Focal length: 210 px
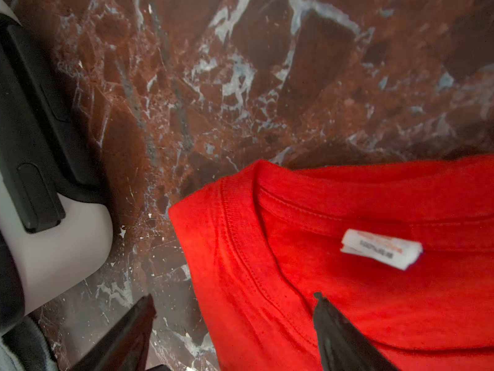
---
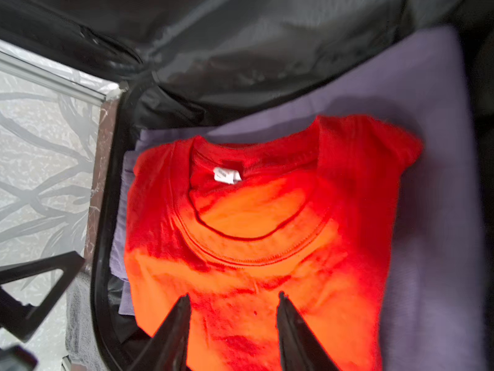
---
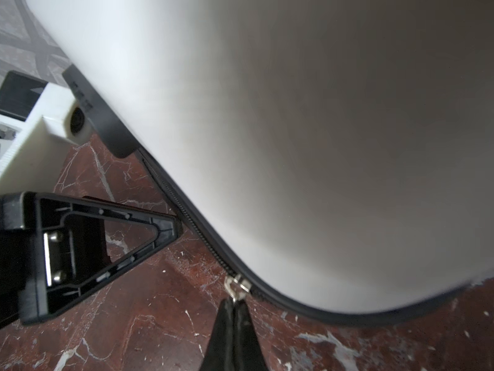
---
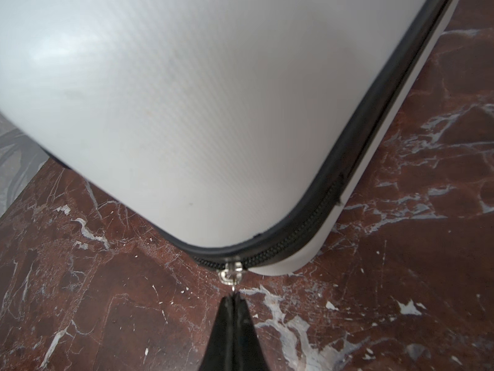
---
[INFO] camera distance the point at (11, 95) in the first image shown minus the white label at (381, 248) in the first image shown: 52 millimetres
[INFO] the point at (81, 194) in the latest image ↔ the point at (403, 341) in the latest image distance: 467 millimetres
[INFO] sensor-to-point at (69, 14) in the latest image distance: 40 millimetres
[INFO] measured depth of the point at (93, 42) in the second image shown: 220 millimetres
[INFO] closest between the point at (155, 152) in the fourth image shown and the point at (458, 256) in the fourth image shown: the point at (155, 152) in the fourth image shown
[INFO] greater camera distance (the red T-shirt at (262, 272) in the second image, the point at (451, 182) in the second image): the red T-shirt at (262, 272) in the second image
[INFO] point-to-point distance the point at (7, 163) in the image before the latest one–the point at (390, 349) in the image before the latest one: 270 millimetres
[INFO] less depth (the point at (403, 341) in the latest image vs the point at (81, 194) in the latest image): the point at (403, 341) in the latest image
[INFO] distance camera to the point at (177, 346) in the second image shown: 70 millimetres
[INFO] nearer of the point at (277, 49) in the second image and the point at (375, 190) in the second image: the point at (375, 190) in the second image
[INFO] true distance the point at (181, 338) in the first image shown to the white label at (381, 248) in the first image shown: 206 millimetres
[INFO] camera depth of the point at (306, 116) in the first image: 128 millimetres
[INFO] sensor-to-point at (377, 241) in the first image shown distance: 104 millimetres
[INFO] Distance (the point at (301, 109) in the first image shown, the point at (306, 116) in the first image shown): 5 millimetres
